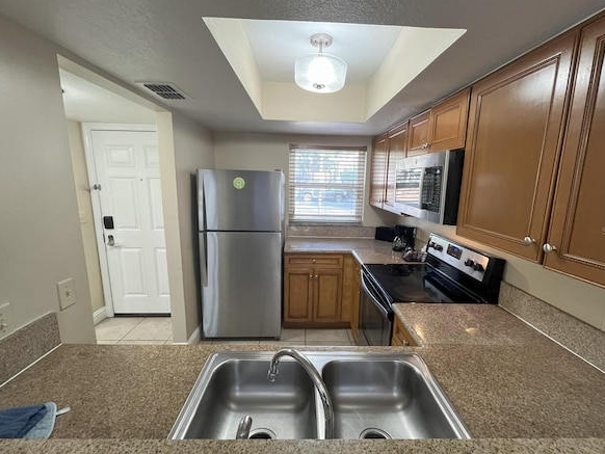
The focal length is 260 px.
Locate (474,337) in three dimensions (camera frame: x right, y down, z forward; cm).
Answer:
(79, 50, 118)

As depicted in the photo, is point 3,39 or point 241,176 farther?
point 241,176

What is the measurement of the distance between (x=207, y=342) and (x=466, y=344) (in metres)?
2.38

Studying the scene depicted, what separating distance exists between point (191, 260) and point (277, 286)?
0.86 meters

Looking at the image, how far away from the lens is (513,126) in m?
1.10

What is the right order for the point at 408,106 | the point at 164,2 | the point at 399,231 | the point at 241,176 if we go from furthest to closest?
the point at 399,231 > the point at 241,176 > the point at 408,106 > the point at 164,2

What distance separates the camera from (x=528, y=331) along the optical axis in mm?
1227

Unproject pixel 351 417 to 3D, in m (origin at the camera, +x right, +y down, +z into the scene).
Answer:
(0.20, 0.78, 1.07)

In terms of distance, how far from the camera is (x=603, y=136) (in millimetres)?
765

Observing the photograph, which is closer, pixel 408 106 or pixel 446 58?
pixel 446 58

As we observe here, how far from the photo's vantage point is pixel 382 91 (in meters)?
1.98

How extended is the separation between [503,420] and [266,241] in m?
2.09

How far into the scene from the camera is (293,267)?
2.80 metres

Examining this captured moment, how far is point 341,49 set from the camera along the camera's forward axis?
6.26ft

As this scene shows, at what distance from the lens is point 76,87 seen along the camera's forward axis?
5.94 feet

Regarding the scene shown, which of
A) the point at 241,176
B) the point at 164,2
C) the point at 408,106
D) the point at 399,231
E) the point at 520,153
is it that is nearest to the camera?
the point at 164,2

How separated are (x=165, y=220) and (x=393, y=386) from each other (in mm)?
2074

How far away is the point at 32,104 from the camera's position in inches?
40.0

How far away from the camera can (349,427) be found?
1.04 metres

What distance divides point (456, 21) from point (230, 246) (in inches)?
87.7

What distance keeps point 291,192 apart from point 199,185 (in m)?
1.20

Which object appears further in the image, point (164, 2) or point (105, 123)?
point (105, 123)

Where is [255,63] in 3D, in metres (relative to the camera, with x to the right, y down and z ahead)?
(-0.37, -1.29, 2.11)
